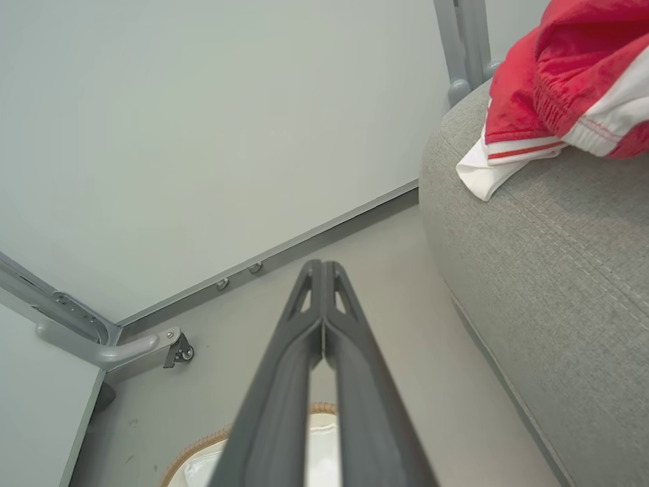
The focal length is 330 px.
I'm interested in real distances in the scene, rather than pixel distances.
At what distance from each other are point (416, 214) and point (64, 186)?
710 millimetres

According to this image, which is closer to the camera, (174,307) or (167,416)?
(167,416)

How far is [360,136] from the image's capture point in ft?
2.054

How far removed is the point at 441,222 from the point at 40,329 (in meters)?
0.758

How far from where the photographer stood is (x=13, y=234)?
0.624 metres

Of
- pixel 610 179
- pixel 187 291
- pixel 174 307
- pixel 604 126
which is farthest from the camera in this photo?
pixel 174 307

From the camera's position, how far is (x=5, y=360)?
1.793 ft

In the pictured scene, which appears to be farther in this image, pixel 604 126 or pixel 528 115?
pixel 528 115

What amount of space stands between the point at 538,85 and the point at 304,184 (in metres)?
0.509

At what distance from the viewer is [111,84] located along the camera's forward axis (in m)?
0.498

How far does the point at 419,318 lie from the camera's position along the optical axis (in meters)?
0.576

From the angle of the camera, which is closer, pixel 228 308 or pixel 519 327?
pixel 519 327

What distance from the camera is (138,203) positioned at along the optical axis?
24.92 inches

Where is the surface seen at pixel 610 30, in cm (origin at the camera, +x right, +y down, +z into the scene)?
(13.9, -10.3, 15.8)

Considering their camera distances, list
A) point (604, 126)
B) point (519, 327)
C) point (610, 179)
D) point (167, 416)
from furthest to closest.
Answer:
point (167, 416)
point (519, 327)
point (610, 179)
point (604, 126)

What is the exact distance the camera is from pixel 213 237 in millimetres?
713

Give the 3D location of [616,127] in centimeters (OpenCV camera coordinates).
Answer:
(13.6, -5.4, 15.5)

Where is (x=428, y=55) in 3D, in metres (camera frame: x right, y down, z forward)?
(0.175, -0.316, 0.559)

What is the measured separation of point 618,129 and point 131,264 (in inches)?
31.91

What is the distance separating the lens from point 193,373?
2.335 feet

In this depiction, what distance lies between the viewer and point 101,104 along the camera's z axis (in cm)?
51.3

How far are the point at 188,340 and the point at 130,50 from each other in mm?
617

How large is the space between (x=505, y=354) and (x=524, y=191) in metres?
0.151
